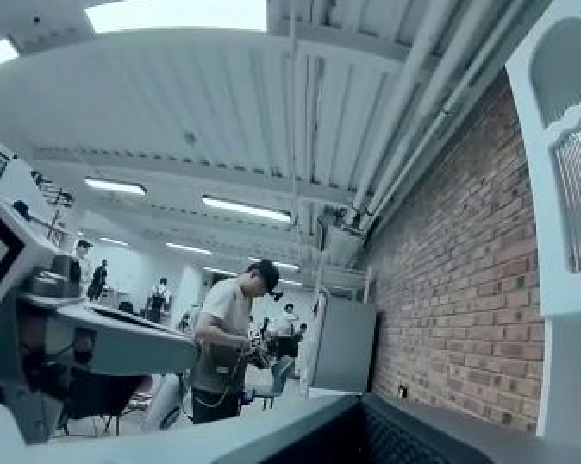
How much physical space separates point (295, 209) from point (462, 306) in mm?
2853

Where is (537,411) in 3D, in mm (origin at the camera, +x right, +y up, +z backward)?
(653, -494, -400)

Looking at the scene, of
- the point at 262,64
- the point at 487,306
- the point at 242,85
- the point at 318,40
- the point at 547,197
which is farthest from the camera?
the point at 242,85

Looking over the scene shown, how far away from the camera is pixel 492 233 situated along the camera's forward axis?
0.843m

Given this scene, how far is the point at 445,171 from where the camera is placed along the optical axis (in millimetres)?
1447

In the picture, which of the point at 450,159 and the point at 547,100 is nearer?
the point at 547,100

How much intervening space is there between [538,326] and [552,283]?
0.443 meters

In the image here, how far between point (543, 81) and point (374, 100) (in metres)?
1.673

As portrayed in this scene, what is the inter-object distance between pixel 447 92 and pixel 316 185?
2023 mm

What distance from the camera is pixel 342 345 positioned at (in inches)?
84.35

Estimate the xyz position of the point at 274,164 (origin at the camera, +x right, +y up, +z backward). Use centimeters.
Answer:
(-19.3, 78.4, -309.7)

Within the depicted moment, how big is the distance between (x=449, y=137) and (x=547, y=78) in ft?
4.323

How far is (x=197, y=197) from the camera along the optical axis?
410.6 centimetres

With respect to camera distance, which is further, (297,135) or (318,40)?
(297,135)

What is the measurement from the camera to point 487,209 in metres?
0.914

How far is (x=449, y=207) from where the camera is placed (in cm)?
130.1

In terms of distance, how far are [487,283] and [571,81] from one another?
79.4 cm

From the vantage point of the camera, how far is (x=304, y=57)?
5.569ft

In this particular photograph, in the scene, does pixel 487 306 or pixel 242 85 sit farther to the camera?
pixel 242 85

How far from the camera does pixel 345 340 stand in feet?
7.070

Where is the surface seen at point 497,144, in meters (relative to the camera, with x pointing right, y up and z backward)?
(0.885, 0.429, -0.903)

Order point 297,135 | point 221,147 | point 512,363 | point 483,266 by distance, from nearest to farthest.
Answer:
point 512,363, point 483,266, point 297,135, point 221,147

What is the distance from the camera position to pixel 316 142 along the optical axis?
8.291 ft
